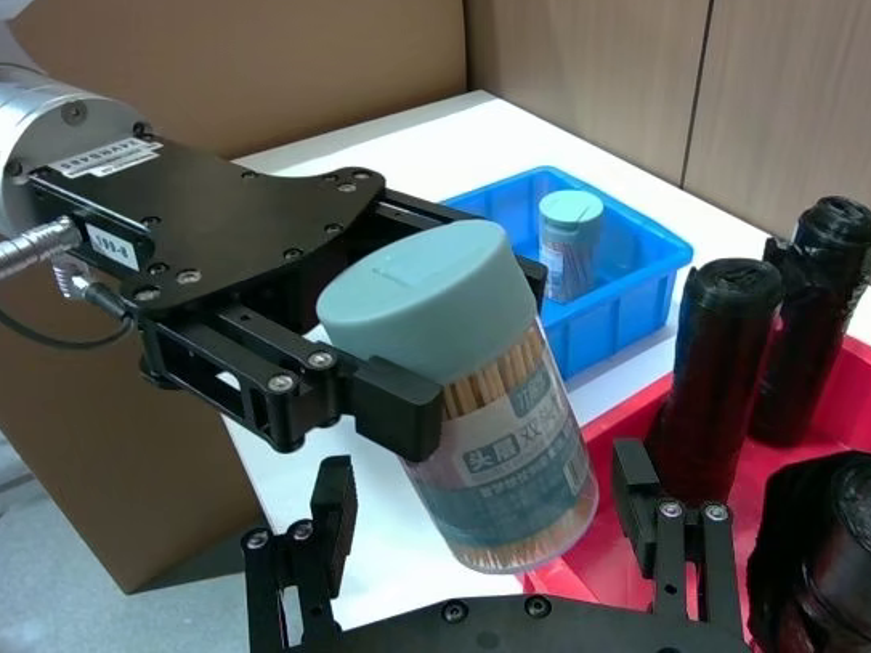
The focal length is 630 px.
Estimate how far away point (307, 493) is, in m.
0.39
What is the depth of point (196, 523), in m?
1.00
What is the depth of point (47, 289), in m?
0.71
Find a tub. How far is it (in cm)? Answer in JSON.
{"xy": [488, 413], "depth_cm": 14.2}
